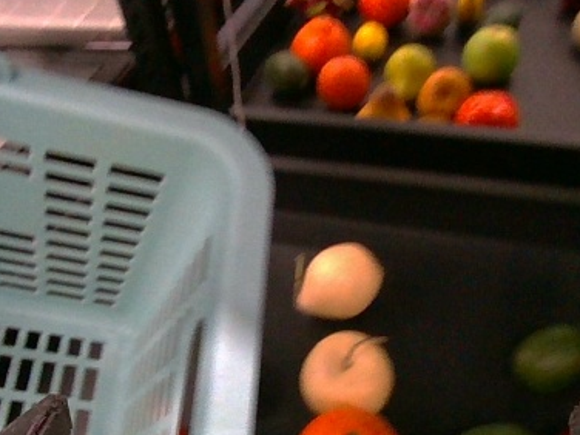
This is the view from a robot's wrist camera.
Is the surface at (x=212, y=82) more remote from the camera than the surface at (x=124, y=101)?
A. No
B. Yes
B
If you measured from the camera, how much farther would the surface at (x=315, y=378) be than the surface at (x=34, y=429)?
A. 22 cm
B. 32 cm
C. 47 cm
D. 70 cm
C
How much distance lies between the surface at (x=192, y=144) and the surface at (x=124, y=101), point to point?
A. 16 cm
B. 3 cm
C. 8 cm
B
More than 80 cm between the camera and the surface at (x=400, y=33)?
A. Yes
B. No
A
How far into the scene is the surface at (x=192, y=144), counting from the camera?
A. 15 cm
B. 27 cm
B
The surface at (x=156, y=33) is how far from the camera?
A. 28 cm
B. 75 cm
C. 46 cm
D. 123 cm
B
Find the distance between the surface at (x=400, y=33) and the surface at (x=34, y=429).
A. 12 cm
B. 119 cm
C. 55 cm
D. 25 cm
B
